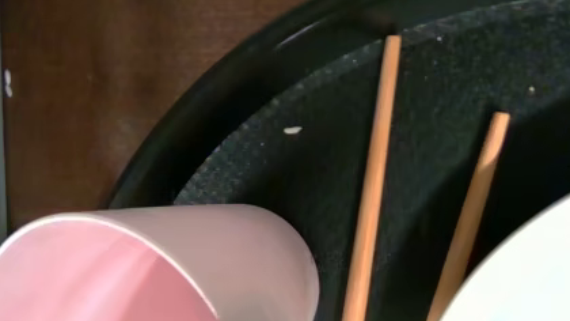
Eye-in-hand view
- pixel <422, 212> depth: 14.7 cm.
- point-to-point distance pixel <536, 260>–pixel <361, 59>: 8.1 cm.
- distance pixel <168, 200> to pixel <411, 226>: 9.4 cm.
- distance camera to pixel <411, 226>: 14.8 cm.
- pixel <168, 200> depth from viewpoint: 17.7 cm.
